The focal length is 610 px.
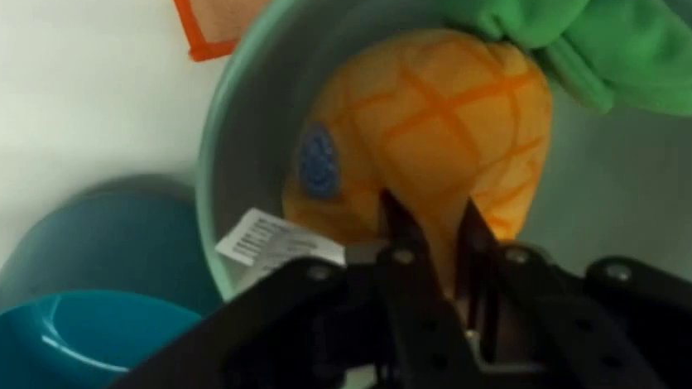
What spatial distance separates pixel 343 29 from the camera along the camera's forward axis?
0.21m

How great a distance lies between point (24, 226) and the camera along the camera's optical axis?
0.25m

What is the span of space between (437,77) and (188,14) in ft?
0.35

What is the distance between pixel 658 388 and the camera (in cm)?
8.6

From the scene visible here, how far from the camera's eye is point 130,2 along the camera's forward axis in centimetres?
21.5

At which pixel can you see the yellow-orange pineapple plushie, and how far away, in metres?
[424,112], 0.157 metres

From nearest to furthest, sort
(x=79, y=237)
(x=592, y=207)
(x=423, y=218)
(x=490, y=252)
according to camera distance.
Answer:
(x=490, y=252) < (x=423, y=218) < (x=79, y=237) < (x=592, y=207)

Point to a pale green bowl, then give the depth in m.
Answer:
(679, 203), 0.218 m

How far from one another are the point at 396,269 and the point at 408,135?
0.04m

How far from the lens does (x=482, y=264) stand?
136 mm

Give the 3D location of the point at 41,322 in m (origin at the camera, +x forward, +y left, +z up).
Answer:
(0.267, 0.136, -0.057)

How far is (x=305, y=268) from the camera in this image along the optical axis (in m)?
0.12

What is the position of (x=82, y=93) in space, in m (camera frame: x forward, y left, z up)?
(0.227, 0.102, 0.039)

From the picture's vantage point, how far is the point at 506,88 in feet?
0.53

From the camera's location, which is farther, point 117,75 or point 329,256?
point 117,75

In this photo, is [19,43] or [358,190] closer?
[358,190]

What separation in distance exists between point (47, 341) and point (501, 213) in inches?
8.35

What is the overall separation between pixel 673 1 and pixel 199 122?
0.17m

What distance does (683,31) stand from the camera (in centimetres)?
15.5
